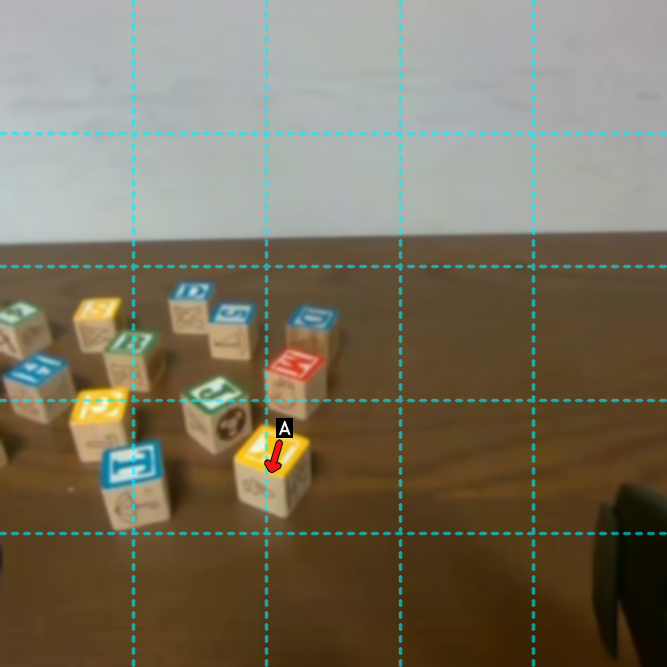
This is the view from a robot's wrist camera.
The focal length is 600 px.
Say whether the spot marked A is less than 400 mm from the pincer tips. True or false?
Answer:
true
